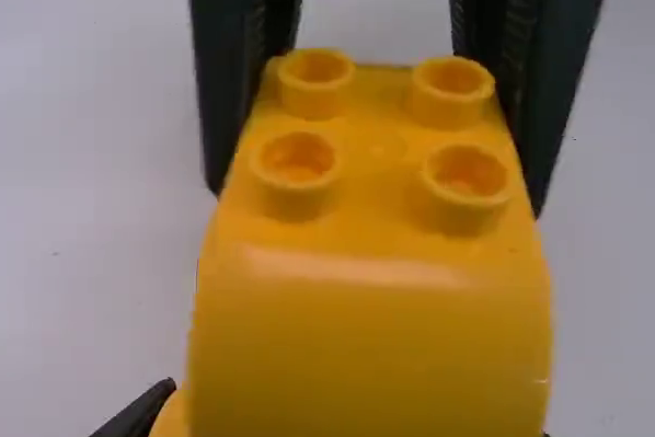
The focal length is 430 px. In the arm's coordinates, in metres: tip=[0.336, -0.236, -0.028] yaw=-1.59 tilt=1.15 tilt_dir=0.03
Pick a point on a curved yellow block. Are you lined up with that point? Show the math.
Curved yellow block: pixel (370, 363)
Going straight down, the gripper lands at: (316, 400)
Error right in the picture ≈ 0.011 m
Error up in the picture ≈ -0.018 m (measured in the arm's xy plane; from this camera angle, the point appears above the landing spot)
Picture right, in the arm's axes = (cos(yaw), sin(yaw)) = (cos(-1.59), sin(-1.59)) = (-0.019, -1.000)
Picture up, in the arm's axes = (-sin(yaw), cos(yaw)) = (1.000, -0.019)
Move = error right × picture right + error up × picture up = 0.011 × (-0.019, -1.000) + (-0.018) × (1.000, -0.019) = (-0.018, -0.011) m
Goal = tip + move = (0.336, -0.236) + (-0.018, -0.011) = (0.318, -0.247) m
Distance to move = √((-0.018)² + (-0.011)²) = 0.021 m
Lined up (within 0.02 m)? 0.021 ≥ 0.02, so no
